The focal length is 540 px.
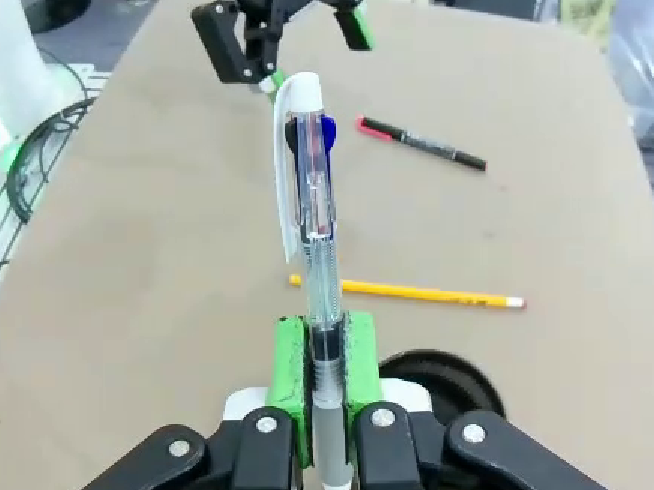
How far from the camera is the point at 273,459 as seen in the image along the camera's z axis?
0.090m

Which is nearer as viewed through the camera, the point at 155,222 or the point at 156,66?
the point at 155,222

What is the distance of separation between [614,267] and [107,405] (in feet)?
1.412

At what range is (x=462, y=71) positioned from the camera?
0.585 meters

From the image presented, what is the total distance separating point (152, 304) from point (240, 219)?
4.13 inches

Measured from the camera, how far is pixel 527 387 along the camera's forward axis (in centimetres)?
37.4

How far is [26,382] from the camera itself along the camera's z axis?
35.6 cm

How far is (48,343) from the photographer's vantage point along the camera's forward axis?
0.376 metres

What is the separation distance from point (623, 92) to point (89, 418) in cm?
210.7

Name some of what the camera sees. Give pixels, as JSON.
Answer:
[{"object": "pen", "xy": [311, 204]}]

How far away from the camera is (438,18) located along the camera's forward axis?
0.648 m

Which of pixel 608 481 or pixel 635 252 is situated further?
pixel 635 252

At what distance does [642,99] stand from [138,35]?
187.6 cm

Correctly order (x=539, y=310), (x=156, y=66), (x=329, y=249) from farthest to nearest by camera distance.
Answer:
(x=156, y=66)
(x=539, y=310)
(x=329, y=249)

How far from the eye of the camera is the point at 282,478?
0.281ft

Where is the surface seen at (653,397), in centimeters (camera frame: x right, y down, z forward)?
(26.0, 12.3, 36.8)

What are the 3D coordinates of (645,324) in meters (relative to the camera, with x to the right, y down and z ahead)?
(0.272, 0.069, 0.406)

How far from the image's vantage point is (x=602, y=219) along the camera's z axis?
46.9 centimetres
